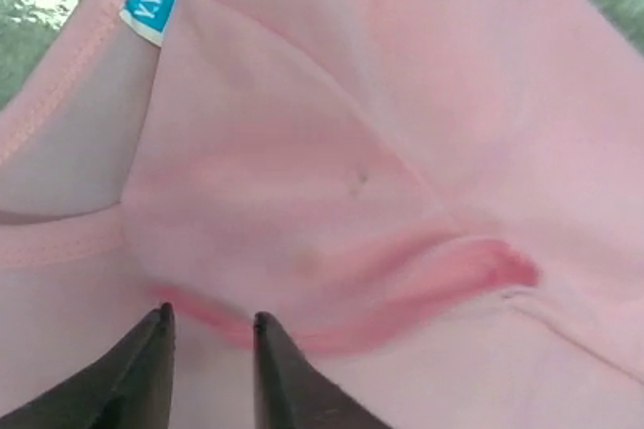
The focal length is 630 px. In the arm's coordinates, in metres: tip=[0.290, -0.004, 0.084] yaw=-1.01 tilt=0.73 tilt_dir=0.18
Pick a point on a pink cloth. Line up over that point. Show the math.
Pink cloth: at (389, 141)
Spot straight below the gripper: (156, 260)
Offset right in the image ≈ 0.083 m
Offset up in the image ≈ 0.040 m
Image right, in the arm's axes = (cos(yaw), sin(yaw)) = (cos(-1.01), sin(-1.01)) = (0.532, -0.847)
Image up, in the arm's axes = (-sin(yaw), cos(yaw)) = (0.847, 0.532)
Move = offset right * image right + offset up * image up = 0.083 * (0.532, -0.847) + 0.040 * (0.847, 0.532) = (0.078, -0.049) m
Goal = tip + move = (0.290, -0.004) + (0.078, -0.049) = (0.368, -0.053) m
Length of the move = sqrt(0.078^2 + (-0.049)^2) = 0.092 m
Already lined up (within 0.02 m)? 0.092 >= 0.02, so no
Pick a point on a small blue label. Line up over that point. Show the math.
Small blue label: at (146, 13)
Spot straight below the gripper: (156, 260)
Offset right in the image ≈ -0.002 m
Offset up in the image ≈ 0.080 m
Image right, in the arm's axes = (cos(yaw), sin(yaw)) = (cos(-1.01), sin(-1.01)) = (0.532, -0.847)
Image up, in the arm's axes = (-sin(yaw), cos(yaw)) = (0.847, 0.532)
Move = offset right * image right + offset up * image up = -0.002 * (0.532, -0.847) + 0.080 * (0.847, 0.532) = (0.067, 0.044) m
Goal = tip + move = (0.290, -0.004) + (0.067, 0.044) = (0.357, 0.040) m
Length of the move = sqrt(0.067^2 + 0.044^2) = 0.080 m
Already lined up (within 0.02 m)? 0.080 >= 0.02, so no
